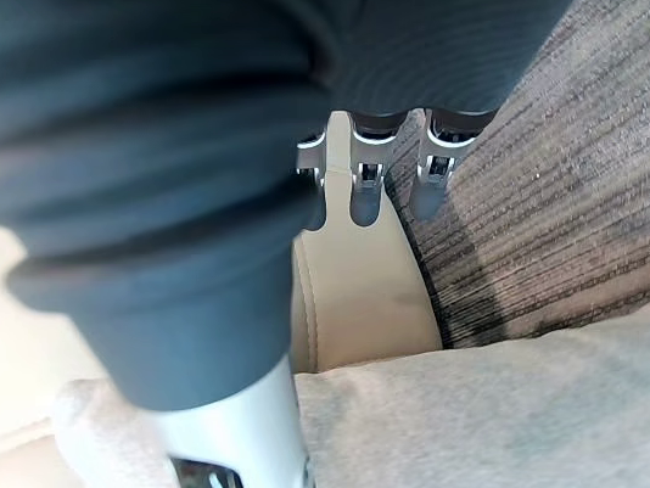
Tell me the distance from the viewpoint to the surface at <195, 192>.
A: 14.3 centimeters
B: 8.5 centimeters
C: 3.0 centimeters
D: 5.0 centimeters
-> D: 5.0 centimeters
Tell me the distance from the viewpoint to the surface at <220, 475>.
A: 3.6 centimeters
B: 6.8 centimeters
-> B: 6.8 centimeters
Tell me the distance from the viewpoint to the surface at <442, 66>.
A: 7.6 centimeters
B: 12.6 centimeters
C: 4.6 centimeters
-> A: 7.6 centimeters
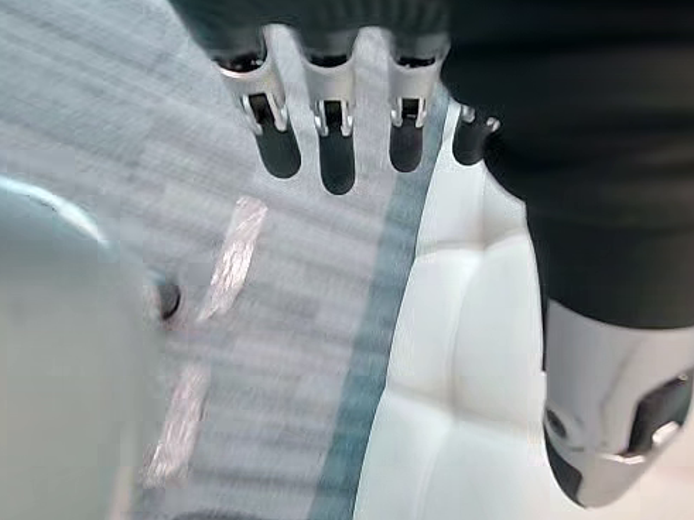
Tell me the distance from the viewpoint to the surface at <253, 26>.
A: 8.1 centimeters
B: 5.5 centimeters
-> A: 8.1 centimeters
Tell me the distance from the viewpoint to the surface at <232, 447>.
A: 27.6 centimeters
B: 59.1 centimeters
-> B: 59.1 centimeters
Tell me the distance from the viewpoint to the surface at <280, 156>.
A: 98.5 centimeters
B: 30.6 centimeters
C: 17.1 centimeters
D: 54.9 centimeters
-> C: 17.1 centimeters
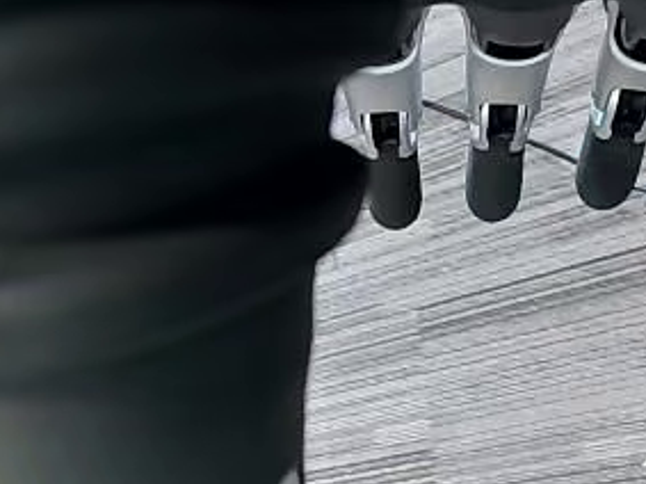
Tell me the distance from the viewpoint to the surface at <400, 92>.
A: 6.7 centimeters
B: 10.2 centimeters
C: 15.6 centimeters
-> C: 15.6 centimeters
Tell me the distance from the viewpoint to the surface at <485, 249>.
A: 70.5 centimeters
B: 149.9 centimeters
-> A: 70.5 centimeters
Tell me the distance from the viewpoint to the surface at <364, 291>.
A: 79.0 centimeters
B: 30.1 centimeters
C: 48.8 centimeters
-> A: 79.0 centimeters
